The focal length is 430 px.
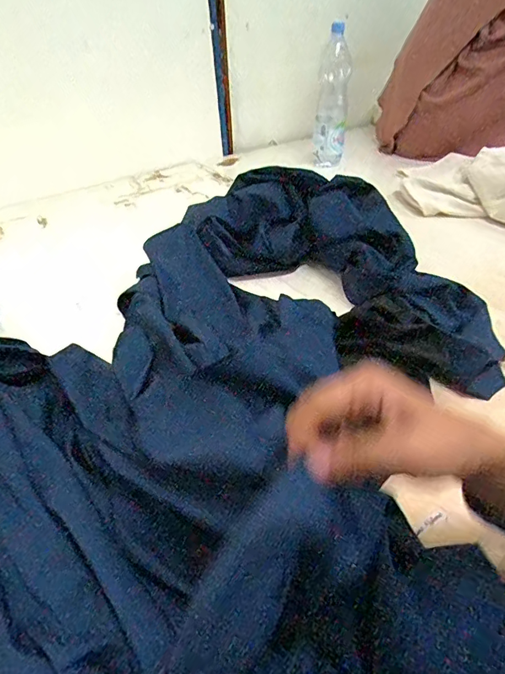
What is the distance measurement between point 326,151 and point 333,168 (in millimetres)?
52

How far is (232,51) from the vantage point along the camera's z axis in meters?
1.248

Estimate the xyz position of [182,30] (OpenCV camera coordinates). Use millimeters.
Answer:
(-186, -816, 1159)

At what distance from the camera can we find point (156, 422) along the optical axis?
0.442 meters

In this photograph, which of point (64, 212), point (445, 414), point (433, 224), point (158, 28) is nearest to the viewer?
point (445, 414)

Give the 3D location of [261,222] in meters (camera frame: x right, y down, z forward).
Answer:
(0.015, -0.203, 0.771)

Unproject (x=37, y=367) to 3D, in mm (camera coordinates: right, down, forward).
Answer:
(-258, 37, 521)

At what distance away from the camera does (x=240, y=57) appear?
1.242 metres

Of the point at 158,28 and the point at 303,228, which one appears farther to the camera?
the point at 158,28

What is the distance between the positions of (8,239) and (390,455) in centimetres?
96.3

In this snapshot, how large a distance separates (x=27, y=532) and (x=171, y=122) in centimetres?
120.6

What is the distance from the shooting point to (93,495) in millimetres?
395

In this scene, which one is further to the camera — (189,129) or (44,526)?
(189,129)

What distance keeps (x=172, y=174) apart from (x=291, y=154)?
0.385m

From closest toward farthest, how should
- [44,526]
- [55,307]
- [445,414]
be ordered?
[445,414] < [44,526] < [55,307]

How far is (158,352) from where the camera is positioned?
20.00 inches

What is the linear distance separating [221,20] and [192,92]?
209mm

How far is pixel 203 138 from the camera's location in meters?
1.296

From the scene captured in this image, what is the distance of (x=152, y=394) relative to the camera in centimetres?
46.6

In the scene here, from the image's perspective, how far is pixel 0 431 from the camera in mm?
442

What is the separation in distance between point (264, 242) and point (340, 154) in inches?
22.25

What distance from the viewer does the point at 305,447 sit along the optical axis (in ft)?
0.790

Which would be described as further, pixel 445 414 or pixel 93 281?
pixel 93 281
